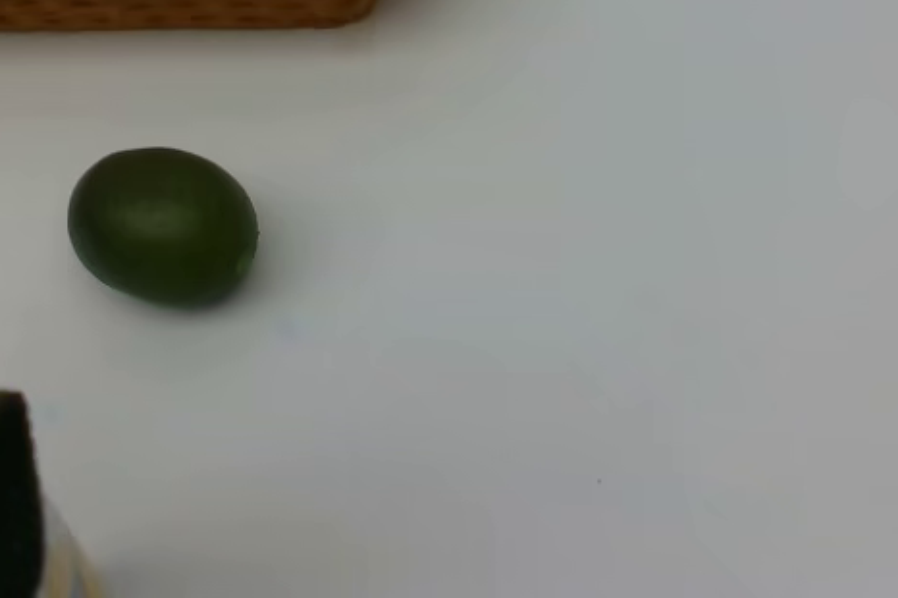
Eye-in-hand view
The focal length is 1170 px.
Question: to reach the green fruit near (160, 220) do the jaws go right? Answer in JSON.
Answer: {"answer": false}

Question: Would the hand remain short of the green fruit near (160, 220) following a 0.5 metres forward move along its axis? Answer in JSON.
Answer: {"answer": false}

